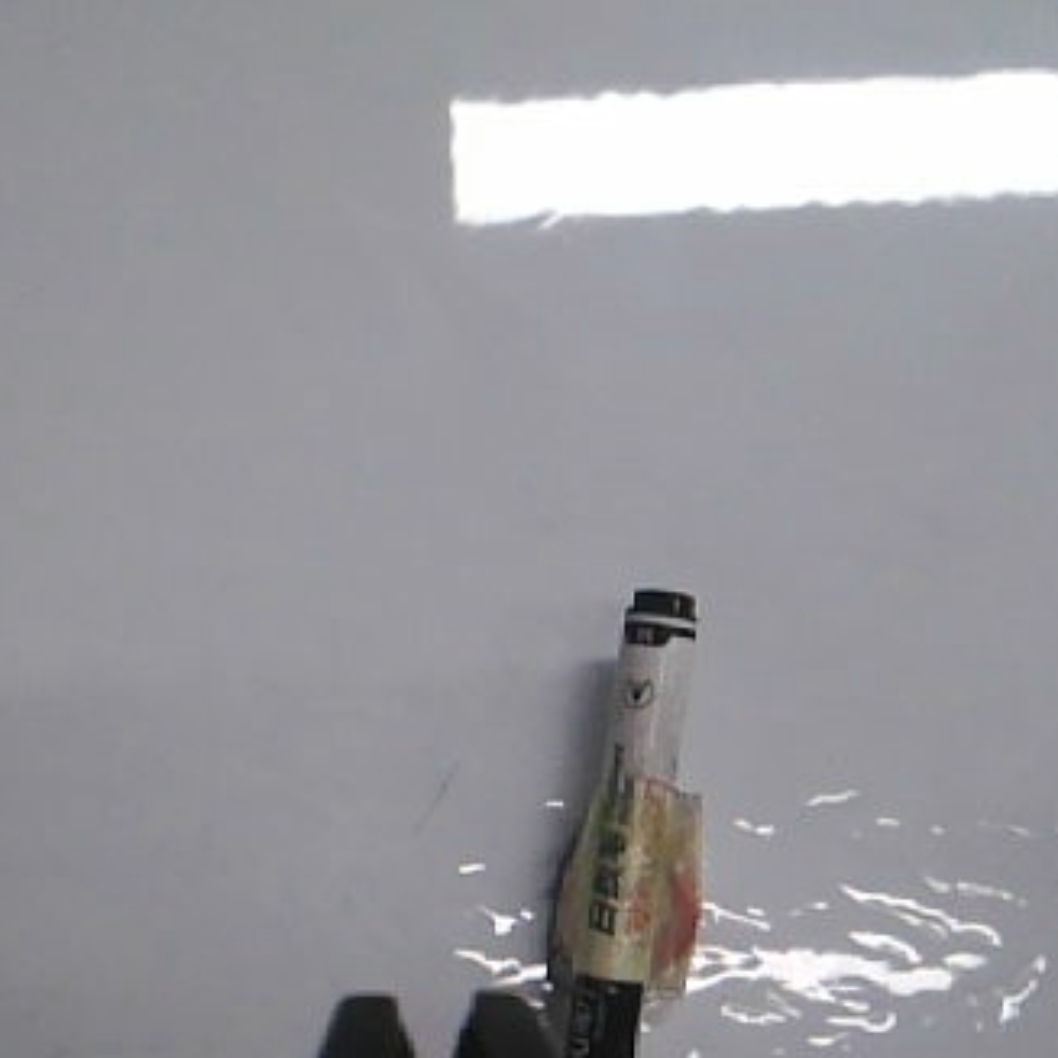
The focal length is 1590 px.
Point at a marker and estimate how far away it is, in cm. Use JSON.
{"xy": [622, 923], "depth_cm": 31.9}
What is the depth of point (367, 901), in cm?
34.1
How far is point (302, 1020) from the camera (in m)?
0.337
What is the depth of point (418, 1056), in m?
0.101
